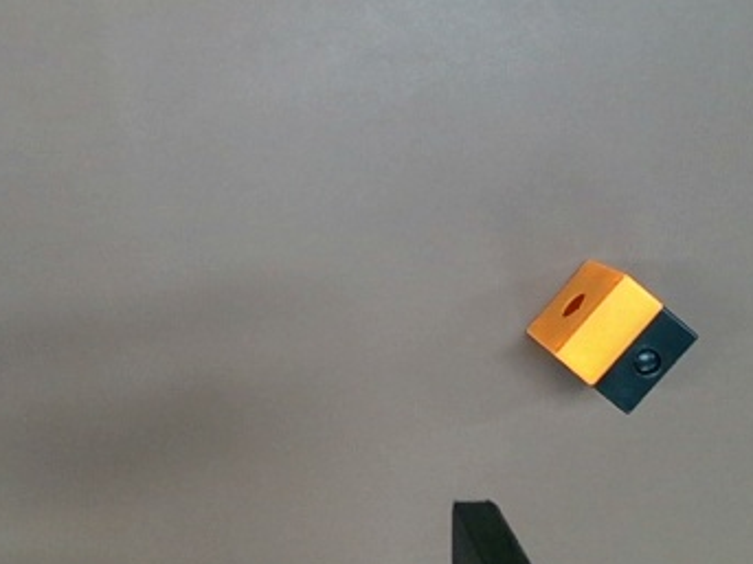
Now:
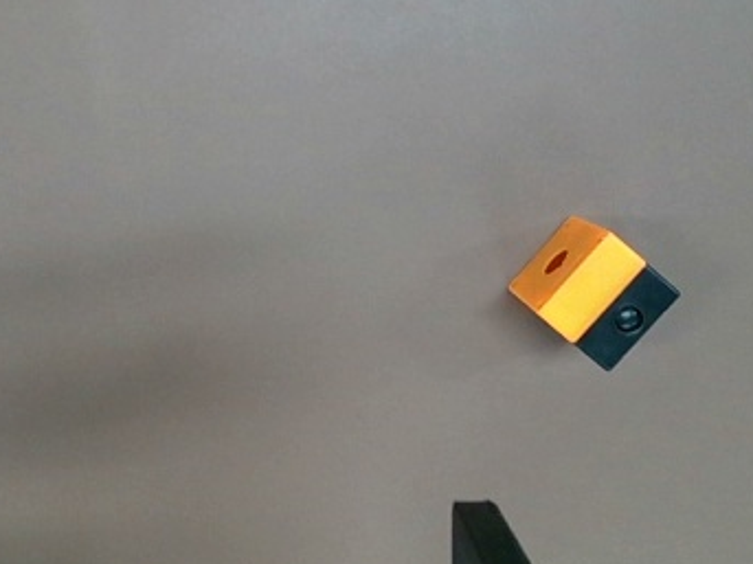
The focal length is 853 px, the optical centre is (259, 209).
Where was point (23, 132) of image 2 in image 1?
[52, 178]
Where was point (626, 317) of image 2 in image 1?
[644, 359]
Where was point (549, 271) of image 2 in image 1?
[567, 313]
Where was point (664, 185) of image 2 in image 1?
[679, 229]
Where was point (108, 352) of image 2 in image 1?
[132, 393]
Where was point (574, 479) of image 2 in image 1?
[596, 525]
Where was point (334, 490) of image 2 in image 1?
[355, 534]
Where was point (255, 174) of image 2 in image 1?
[277, 218]
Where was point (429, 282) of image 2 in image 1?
[448, 324]
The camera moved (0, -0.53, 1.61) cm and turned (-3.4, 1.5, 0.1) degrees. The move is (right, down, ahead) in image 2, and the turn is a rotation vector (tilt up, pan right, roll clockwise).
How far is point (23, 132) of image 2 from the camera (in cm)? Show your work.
Match in image 1: (52, 178)
Lens distortion: small
Corrected for the turn = (52, 178) rotated by (3.4, -1.5, -0.1) degrees = (27, 127)
Shift in y = 127 - 132 = -5 px, too small to triangulate
Depth by eye ≈ 61.8 cm
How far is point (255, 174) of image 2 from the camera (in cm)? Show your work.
Match in image 1: (277, 218)
Lens distortion: small
Corrected for the turn = (277, 218) rotated by (3.4, -1.5, -0.1) degrees = (255, 167)
Shift in y = 167 - 174 = -7 px, too small to triangulate
Depth by eye ≈ 62.0 cm
